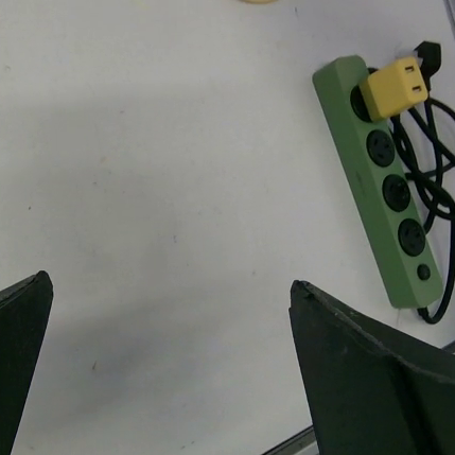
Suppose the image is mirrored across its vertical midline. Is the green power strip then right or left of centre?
Left
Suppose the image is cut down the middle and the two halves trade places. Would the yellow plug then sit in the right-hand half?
No
